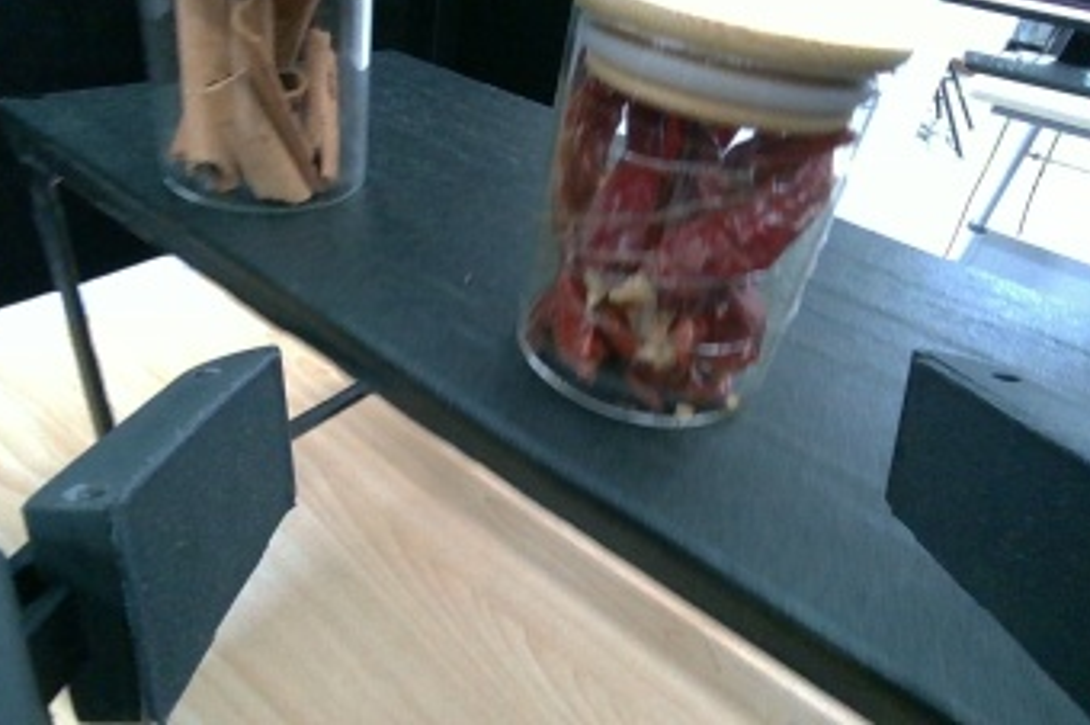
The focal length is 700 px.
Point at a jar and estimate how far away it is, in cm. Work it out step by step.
Location: (258, 20)
Opposite edges: (155, 83), (367, 83)
Span in pixels = 367 - 155 = 212 px
Real span ≈ 6.0 cm
Depth = focal length * real span / span in pixels = 700 * 6.0 / 212 = 19.8 cm
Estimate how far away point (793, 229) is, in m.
0.140
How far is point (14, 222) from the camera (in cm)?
111.2
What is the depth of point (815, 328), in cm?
20.2
